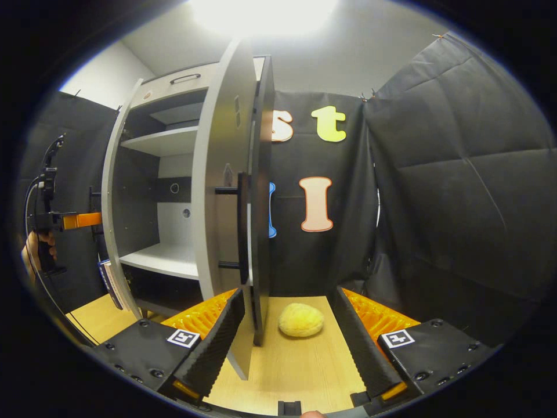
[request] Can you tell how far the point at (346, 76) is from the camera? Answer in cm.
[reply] 48
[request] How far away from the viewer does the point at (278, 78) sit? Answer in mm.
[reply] 464
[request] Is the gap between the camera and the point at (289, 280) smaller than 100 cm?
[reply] Yes
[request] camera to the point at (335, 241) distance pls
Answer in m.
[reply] 0.46
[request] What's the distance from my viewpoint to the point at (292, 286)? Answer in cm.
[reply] 47
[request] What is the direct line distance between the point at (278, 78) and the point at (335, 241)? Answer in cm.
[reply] 59
